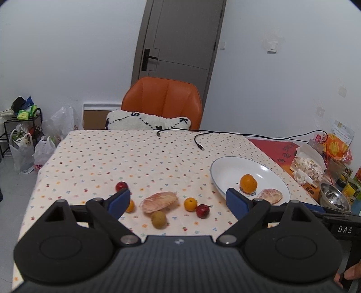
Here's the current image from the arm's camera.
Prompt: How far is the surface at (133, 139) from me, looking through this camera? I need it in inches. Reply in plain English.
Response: The surface at (133, 139) has a depth from the camera of 20.6 inches.

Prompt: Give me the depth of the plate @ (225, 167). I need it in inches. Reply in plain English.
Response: Relative to the camera, the plate @ (225, 167) sits at a depth of 16.7 inches.

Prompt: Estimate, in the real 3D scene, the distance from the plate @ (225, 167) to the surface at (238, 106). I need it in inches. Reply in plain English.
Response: The direct distance between the plate @ (225, 167) and the surface at (238, 106) works out to 46.8 inches.

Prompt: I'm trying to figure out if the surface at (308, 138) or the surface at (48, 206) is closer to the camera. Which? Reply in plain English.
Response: In the comparison between the surface at (308, 138) and the surface at (48, 206), the closer to the camera is the surface at (48, 206).

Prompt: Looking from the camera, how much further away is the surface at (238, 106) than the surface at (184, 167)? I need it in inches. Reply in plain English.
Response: Behind the surface at (184, 167), at a greater camera distance, sits the surface at (238, 106), by 39.6 inches.

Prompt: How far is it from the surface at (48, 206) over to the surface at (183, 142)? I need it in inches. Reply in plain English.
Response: The surface at (48, 206) and the surface at (183, 142) are 17.5 inches apart.

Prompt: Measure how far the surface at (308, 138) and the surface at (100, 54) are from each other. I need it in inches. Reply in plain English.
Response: A string stretched from the surface at (308, 138) to the surface at (100, 54) would measure 74.7 inches.

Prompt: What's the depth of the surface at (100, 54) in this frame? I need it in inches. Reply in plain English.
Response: Looking through the camera, the surface at (100, 54) is about 52.7 inches away.

